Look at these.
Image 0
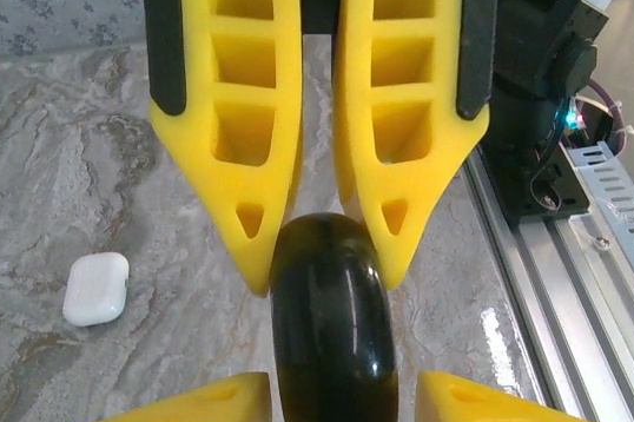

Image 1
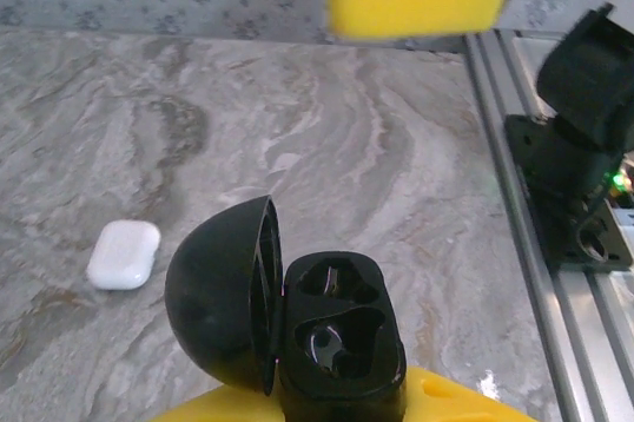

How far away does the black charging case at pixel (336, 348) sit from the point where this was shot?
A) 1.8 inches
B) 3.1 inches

B)

